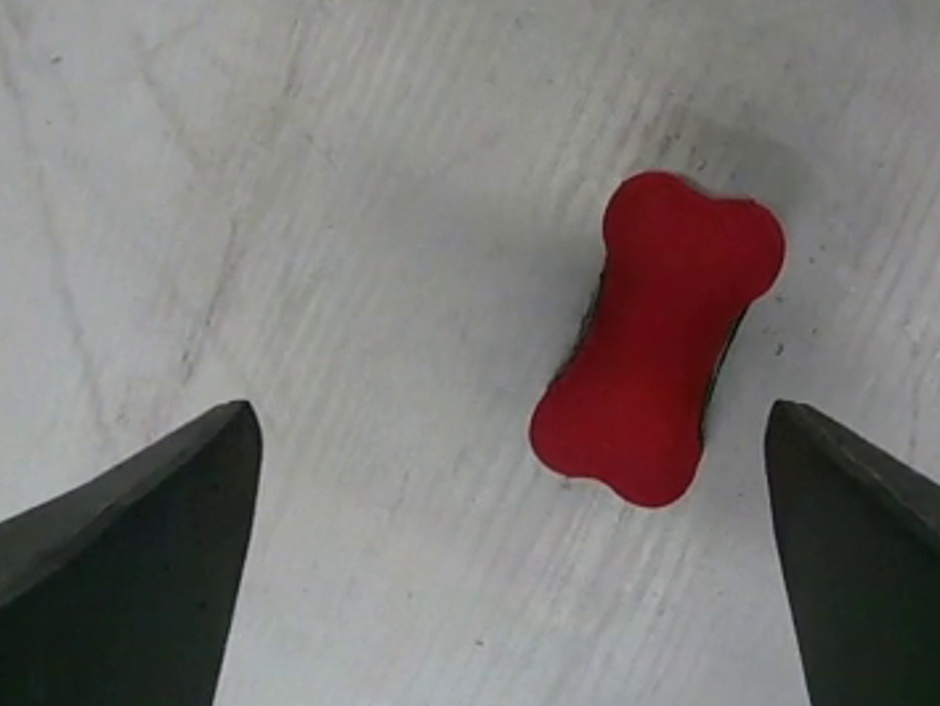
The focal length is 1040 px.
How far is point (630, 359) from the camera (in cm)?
22.5
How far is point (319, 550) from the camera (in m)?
0.270
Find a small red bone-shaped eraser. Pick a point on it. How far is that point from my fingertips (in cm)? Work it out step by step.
Where the fingertips would meet: pixel (508, 431), depth ≈ 14.9 cm
Small red bone-shaped eraser: pixel (694, 256), depth ≈ 22.0 cm
Ahead = object depth − fingertip depth = 22.0 − 14.9 = 7.1 cm
Right of the fingertips ≈ 3.9 cm
Down from the fingertips ≈ -2.9 cm
Total distance = √(ahead² + right² + down²) = √(7.1² + 3.9² + (-2.9)²) = 8.6 cm
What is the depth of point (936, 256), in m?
0.229
